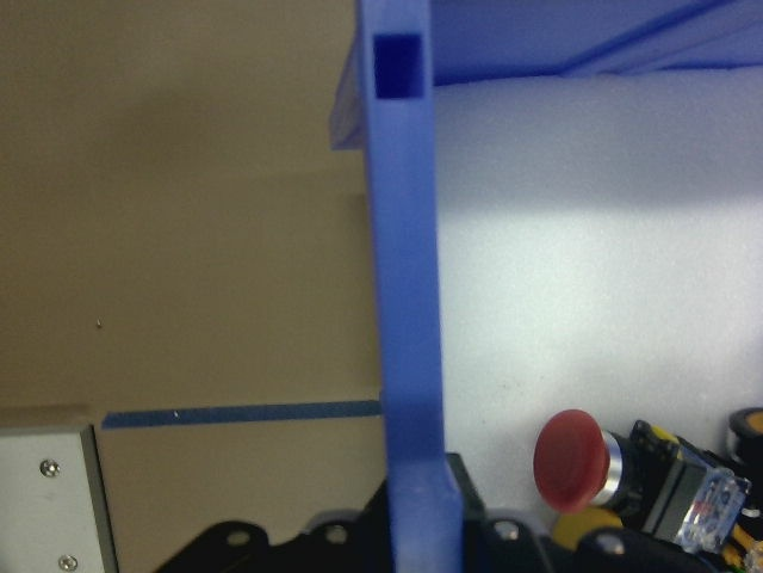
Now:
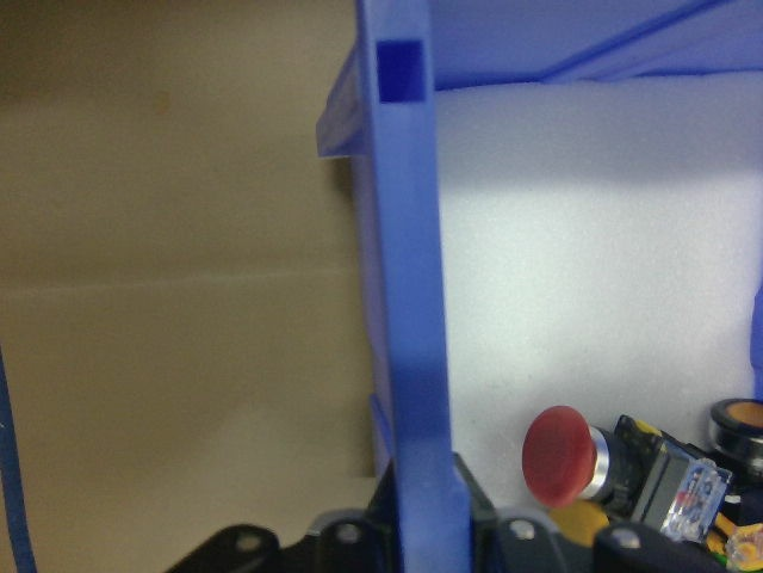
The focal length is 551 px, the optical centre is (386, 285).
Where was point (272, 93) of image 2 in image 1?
out of view
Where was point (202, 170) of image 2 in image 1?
out of view
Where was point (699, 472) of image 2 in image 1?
moved
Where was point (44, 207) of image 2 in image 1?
out of view
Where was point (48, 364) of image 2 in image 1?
out of view
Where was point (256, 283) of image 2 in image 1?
out of view
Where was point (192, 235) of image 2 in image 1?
out of view
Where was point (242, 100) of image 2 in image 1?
out of view
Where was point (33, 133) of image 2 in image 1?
out of view
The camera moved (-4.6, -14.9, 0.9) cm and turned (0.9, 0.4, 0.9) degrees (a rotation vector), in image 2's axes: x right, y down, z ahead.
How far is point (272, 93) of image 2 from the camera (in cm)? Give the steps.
Same point in image 1: out of view, so can't triangulate
Depth by eye ≈ 24.3 cm
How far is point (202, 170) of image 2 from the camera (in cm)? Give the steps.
Same point in image 1: out of view, so can't triangulate
Depth by eye ≈ 24.7 cm
